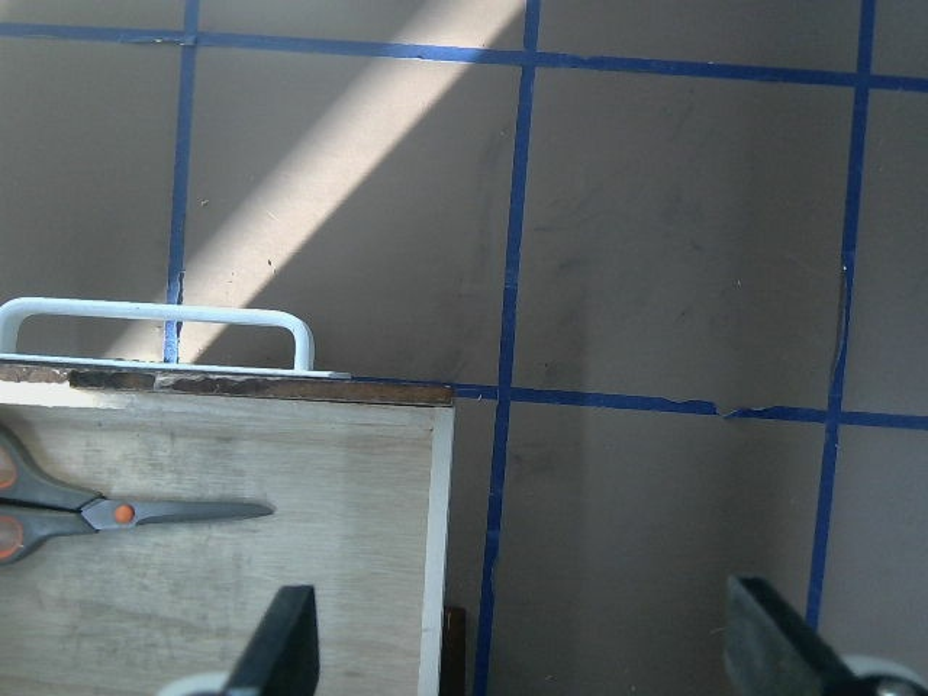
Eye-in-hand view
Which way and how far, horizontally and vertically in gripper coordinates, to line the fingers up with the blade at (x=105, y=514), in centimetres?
Left 21.3 cm; down 5.2 cm.
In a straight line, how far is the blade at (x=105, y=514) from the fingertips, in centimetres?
Roughly 30.1 cm.
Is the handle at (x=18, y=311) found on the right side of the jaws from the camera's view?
Nope.
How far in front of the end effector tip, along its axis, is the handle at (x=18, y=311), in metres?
Roughly 0.209 m.
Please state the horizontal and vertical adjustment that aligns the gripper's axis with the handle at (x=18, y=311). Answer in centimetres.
Left 25.6 cm; up 6.0 cm.
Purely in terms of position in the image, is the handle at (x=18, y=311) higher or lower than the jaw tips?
Higher.
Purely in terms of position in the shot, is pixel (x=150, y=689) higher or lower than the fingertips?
Lower.
